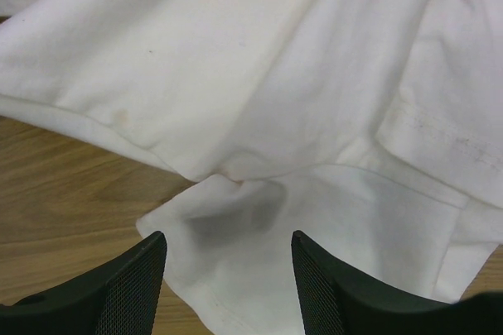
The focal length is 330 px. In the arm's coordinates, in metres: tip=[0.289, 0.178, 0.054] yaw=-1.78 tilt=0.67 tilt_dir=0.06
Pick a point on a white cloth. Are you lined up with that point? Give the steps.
White cloth: at (336, 118)
Spot straight below the gripper: (243, 215)
Error right in the image ≈ 0.048 m
Error up in the image ≈ 0.054 m
Image right, in the arm's axes = (cos(yaw), sin(yaw)) = (cos(-1.78), sin(-1.78)) = (-0.208, -0.978)
Image up, in the arm's axes = (-sin(yaw), cos(yaw)) = (0.978, -0.208)
Move = error right × image right + error up × image up = 0.048 × (-0.208, -0.978) + 0.054 × (0.978, -0.208) = (0.043, -0.058) m
Goal = tip + move = (0.289, 0.178) + (0.043, -0.058) = (0.332, 0.120) m
Length of the move = √(0.043² + (-0.058)²) = 0.072 m
Lined up (within 0.02 m)? 0.072 ≥ 0.02, so no
